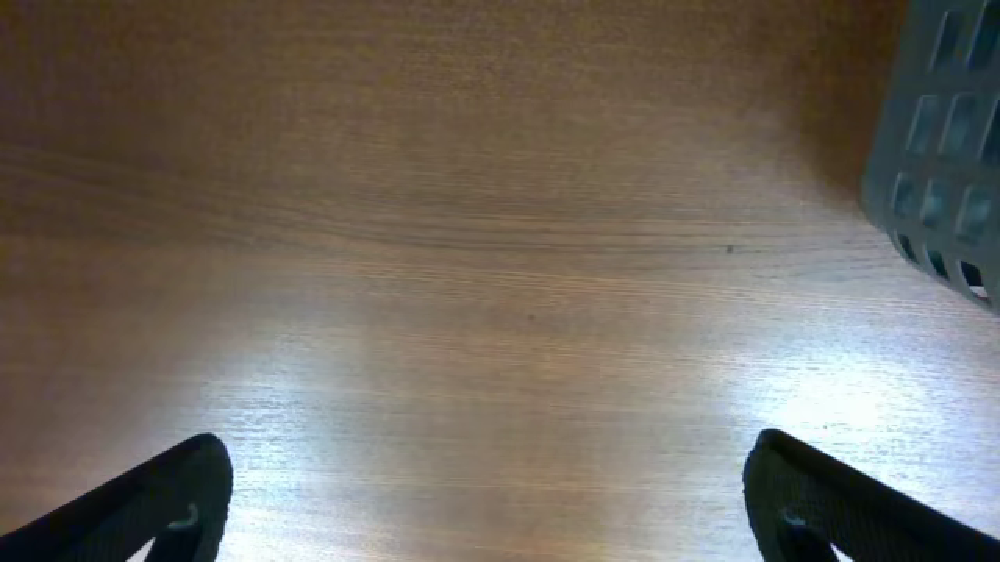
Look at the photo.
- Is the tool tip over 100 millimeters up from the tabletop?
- Yes.
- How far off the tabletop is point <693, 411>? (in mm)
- 0 millimeters.
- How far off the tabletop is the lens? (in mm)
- 302 millimeters.
